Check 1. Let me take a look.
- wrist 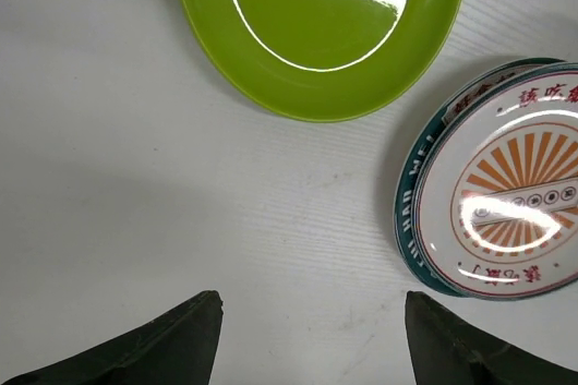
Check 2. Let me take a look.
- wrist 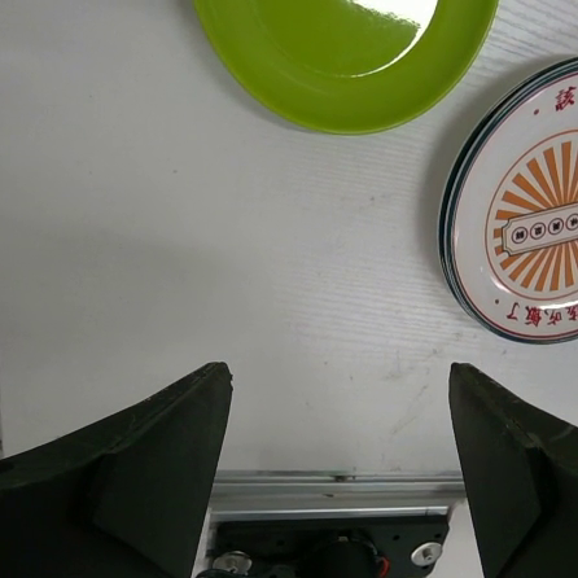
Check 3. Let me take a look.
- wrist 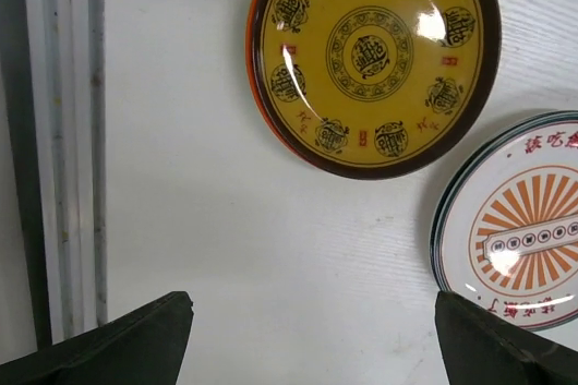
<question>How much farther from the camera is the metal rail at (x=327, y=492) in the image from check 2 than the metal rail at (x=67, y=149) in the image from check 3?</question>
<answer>95 millimetres</answer>
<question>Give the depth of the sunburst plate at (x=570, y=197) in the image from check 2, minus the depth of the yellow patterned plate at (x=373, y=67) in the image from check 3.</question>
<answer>55 millimetres</answer>
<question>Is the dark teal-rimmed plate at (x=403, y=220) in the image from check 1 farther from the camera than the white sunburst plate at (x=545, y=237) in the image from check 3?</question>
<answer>no</answer>
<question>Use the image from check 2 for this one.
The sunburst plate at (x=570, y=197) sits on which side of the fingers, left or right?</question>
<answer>right</answer>
